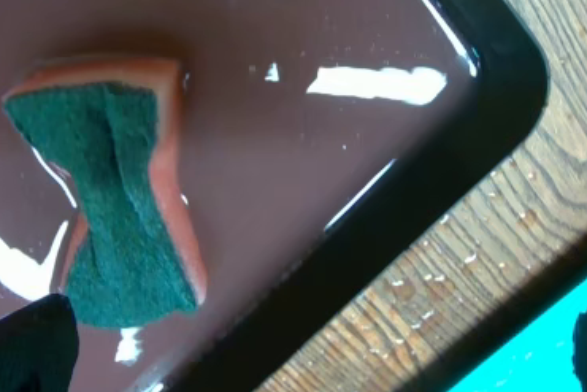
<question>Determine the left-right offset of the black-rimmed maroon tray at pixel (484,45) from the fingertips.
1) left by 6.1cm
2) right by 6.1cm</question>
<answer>2</answer>
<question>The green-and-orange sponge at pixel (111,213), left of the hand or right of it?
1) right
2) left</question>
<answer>2</answer>
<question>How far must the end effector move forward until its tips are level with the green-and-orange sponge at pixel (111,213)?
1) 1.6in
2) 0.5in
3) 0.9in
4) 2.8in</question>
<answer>4</answer>
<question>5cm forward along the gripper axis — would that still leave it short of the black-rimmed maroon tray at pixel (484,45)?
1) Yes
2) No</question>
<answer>1</answer>
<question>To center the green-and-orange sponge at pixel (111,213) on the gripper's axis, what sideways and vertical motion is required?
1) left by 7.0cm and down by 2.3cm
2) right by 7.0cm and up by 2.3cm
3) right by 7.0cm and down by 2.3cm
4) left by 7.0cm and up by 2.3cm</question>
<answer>1</answer>
